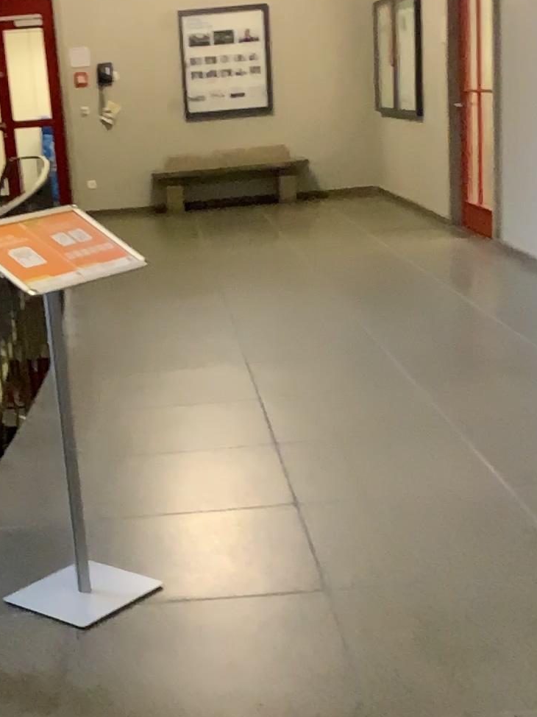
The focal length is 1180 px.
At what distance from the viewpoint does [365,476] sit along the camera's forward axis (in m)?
4.15

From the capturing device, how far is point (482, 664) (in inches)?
111

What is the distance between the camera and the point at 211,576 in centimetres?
338

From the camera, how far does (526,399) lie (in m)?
4.89

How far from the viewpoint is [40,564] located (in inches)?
138

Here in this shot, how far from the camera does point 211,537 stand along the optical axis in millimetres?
3654

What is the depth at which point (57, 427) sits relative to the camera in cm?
479

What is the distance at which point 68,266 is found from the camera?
2.97 metres
